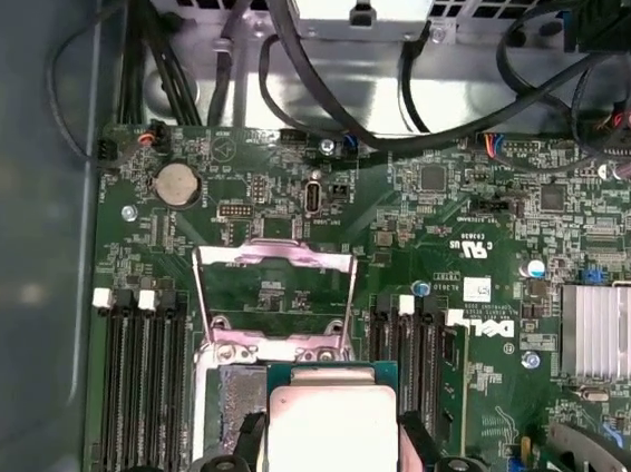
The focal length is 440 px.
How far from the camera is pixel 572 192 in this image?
21.7cm

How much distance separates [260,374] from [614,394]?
0.169m

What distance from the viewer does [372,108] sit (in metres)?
0.231

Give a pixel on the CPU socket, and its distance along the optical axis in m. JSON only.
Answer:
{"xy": [240, 393], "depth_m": 0.204}

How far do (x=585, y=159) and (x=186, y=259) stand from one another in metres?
0.196

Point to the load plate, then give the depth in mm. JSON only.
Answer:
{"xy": [275, 296], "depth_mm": 211}

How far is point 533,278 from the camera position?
21.3 centimetres

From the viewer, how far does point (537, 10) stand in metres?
0.212

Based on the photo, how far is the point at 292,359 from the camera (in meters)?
0.203

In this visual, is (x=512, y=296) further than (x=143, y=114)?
No

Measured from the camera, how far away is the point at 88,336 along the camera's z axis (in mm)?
207

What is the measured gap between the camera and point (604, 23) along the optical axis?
0.157 meters

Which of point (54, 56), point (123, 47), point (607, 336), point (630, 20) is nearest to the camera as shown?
point (630, 20)

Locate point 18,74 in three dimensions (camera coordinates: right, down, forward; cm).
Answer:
(-10.7, -5.9, 15.7)

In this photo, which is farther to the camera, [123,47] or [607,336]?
[123,47]

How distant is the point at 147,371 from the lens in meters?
0.205

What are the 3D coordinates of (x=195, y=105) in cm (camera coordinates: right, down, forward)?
(-6.3, -6.9, 23.4)

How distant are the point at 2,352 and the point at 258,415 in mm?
94

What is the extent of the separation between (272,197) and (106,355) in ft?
0.357
